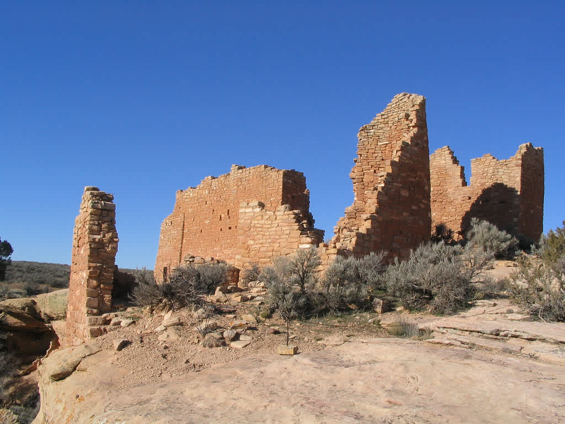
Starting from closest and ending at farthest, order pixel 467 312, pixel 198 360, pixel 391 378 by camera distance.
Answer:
pixel 391 378 → pixel 198 360 → pixel 467 312

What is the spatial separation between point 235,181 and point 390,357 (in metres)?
13.3

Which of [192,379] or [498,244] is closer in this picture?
[192,379]

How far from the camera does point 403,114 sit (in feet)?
42.1

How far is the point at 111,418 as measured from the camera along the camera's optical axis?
4699mm

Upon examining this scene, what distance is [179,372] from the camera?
608 cm

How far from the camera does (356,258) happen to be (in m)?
10.2

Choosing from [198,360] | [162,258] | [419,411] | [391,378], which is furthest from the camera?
[162,258]

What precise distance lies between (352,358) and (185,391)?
1912 millimetres

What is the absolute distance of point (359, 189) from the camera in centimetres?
1263

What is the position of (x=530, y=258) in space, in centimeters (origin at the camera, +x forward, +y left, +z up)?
(1246, -624, -116)

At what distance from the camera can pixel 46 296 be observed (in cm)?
1369

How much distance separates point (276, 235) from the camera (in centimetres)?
1149

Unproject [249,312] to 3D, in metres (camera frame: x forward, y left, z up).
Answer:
(8.28, 0.55, -1.67)

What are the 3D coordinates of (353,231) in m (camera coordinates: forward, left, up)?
(11.22, -1.60, -0.43)

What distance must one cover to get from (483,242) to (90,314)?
10.4m

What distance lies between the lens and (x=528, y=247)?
15133 millimetres

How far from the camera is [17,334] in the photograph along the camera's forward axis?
566 inches

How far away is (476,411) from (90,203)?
7.55m

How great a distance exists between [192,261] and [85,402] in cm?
897

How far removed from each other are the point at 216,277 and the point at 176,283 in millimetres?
1851

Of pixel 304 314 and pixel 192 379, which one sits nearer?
pixel 192 379
